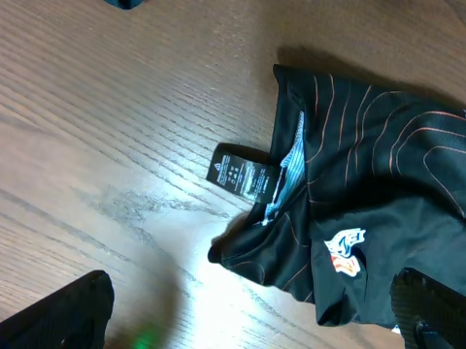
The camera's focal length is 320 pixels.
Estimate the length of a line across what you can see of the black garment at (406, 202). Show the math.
Physical size ≈ 17.7 cm
Opposite edges: (378, 324), (430, 100)
Size in the image = sqrt((430 - 378)^2 + (324 - 100)^2) = 230 px
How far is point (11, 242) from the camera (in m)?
0.262
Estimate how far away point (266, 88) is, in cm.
21.7
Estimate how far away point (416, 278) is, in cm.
8.3
